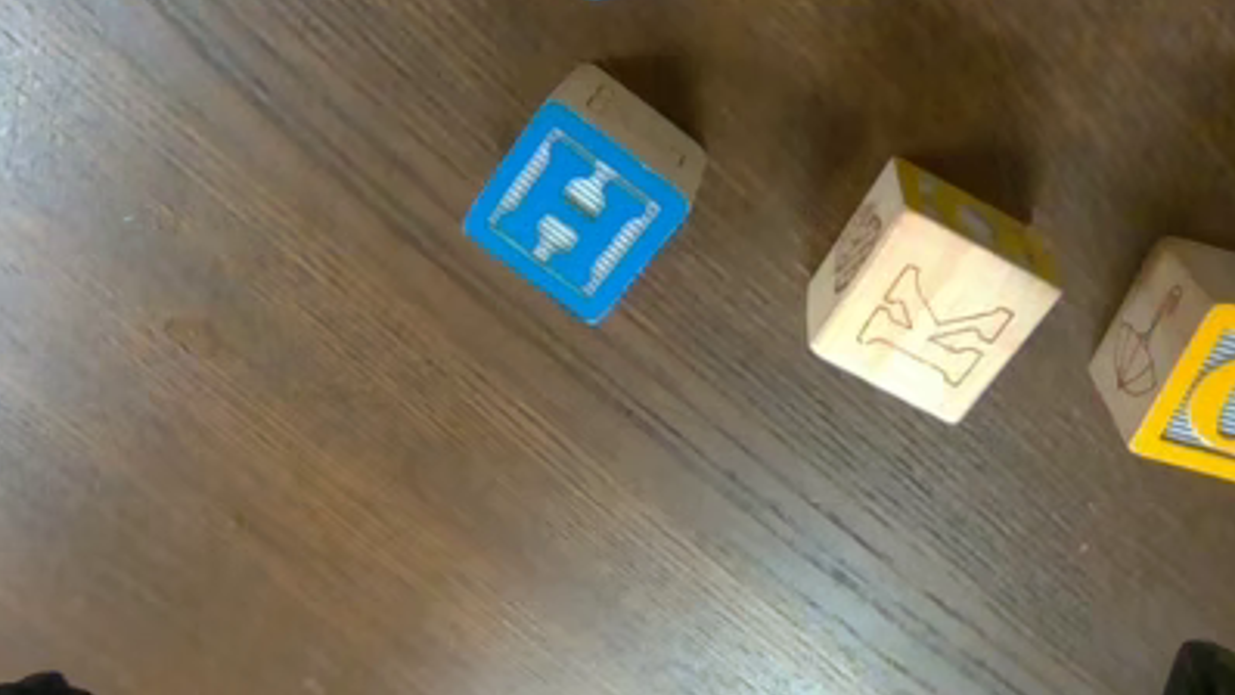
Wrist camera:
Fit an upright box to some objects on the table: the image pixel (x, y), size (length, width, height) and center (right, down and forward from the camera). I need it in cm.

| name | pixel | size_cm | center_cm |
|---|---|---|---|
| wooden toy block | [929, 290] | [3.4, 3.3, 3.1] | [5.5, -1.4, 18.4] |
| wooden toy block | [600, 181] | [3.2, 3.0, 3.3] | [-0.4, -3.1, 18.6] |

